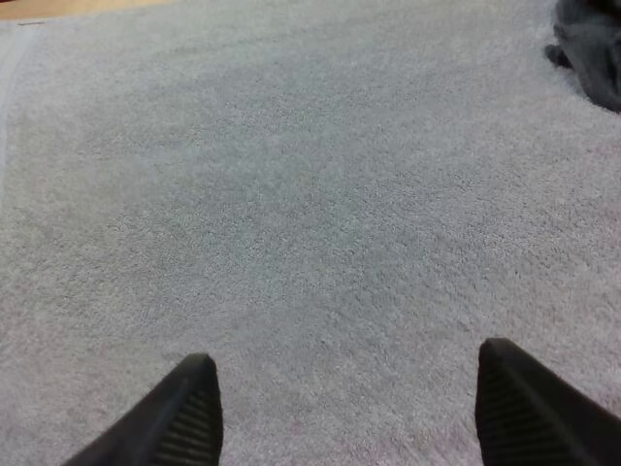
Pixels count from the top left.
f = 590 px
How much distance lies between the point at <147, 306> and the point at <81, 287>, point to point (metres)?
0.043 m
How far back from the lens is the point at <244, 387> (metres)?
0.285 m
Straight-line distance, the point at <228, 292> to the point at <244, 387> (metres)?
0.061 m
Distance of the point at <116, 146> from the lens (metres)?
0.402 m
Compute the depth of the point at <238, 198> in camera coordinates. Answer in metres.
0.371 m
